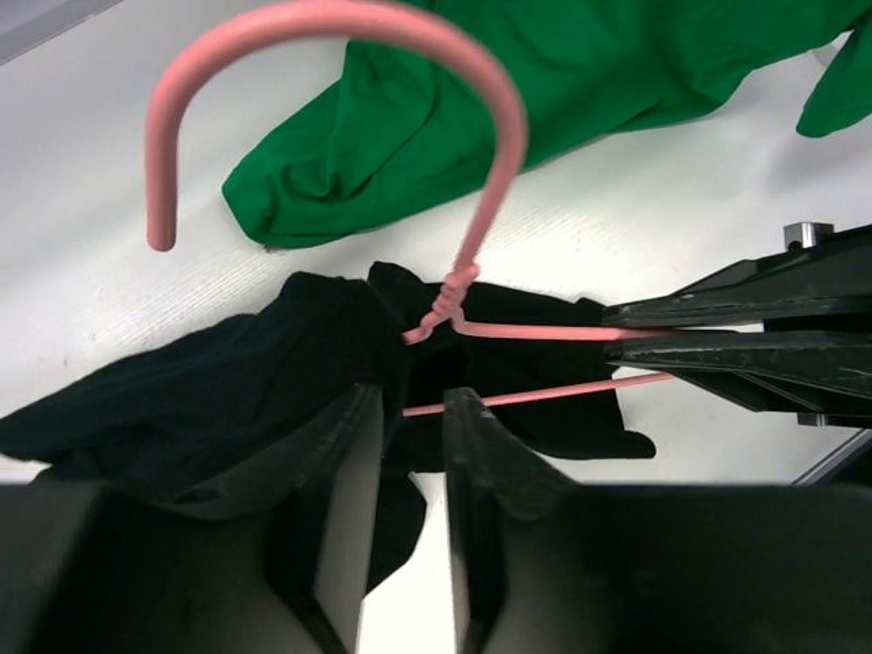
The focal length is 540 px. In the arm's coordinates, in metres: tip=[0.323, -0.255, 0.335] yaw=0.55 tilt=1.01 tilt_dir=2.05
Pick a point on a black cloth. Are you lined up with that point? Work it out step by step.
Black cloth: pixel (582, 425)
Going straight down, the gripper lands at: (383, 399)
Offset right in the picture ≈ 0.155 m
Offset up in the picture ≈ -0.020 m
Picture right, in the arm's axes = (cos(yaw), sin(yaw)) = (cos(0.55), sin(0.55)) = (0.853, 0.523)
Picture up, in the arm's axes = (-sin(yaw), cos(yaw)) = (-0.523, 0.853)
Move = offset right × picture right + offset up × picture up = 0.155 × (0.853, 0.523) + (-0.020) × (-0.523, 0.853) = (0.143, 0.064) m
Goal = tip + move = (0.323, -0.255) + (0.143, 0.064) = (0.466, -0.191) m
Length of the move = √(0.143² + 0.064²) = 0.157 m
Lined up (within 0.02 m)? 0.157 ≥ 0.02, so no
